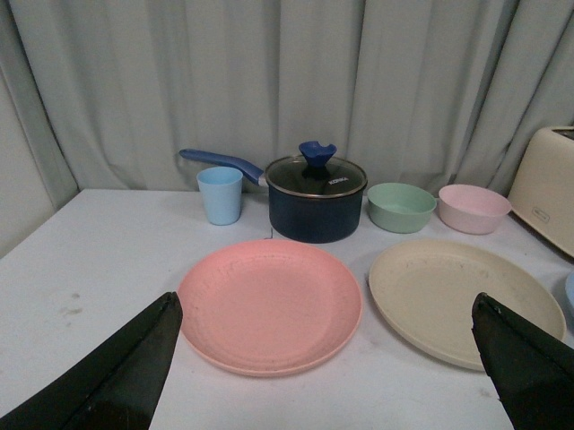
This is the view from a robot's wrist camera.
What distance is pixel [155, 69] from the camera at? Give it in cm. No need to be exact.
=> 58cm.
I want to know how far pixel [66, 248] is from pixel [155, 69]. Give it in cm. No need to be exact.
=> 32cm.
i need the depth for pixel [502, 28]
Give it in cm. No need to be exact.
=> 55cm.
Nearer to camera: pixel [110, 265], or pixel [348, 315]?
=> Pixel [348, 315].
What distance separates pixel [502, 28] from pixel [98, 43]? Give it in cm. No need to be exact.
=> 64cm.
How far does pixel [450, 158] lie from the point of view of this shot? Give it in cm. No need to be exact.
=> 66cm.
